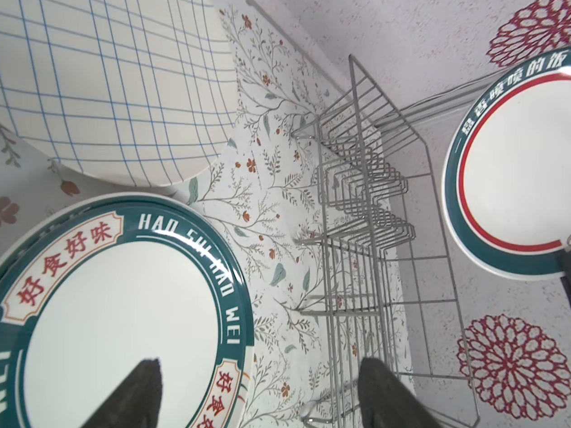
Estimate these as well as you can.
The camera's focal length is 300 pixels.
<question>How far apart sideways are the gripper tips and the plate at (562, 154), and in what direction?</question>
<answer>Right by 244 millimetres.</answer>
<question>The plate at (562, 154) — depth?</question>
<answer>Around 248 millimetres.</answer>
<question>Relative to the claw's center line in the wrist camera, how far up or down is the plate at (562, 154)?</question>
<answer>Up by 8 millimetres.</answer>
